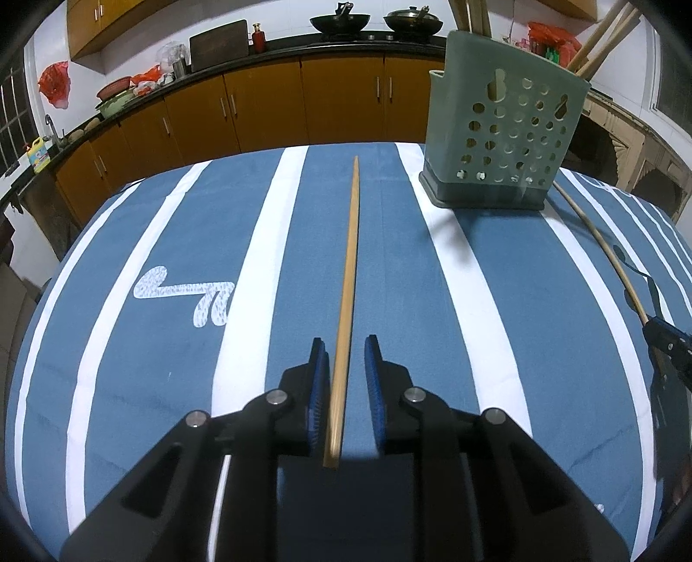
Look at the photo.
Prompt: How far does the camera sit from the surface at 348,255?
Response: about 173 mm

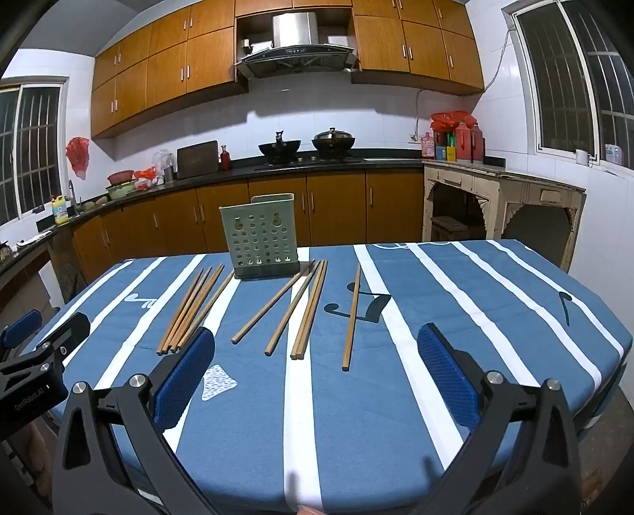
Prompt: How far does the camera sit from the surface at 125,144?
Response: about 1818 mm

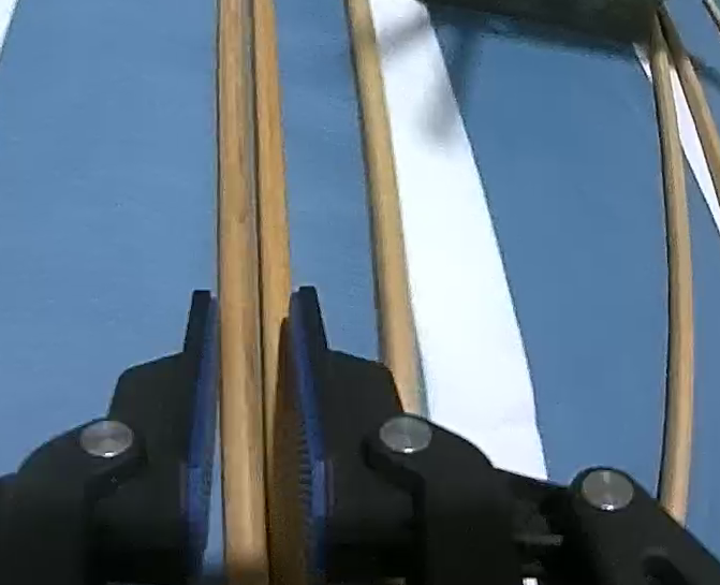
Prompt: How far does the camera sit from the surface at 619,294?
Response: about 185 mm

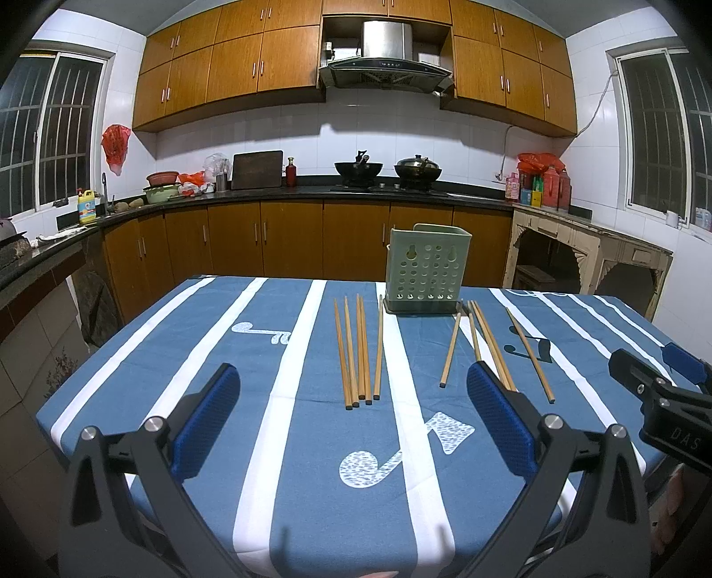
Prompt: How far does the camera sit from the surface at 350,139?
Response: about 1882 mm

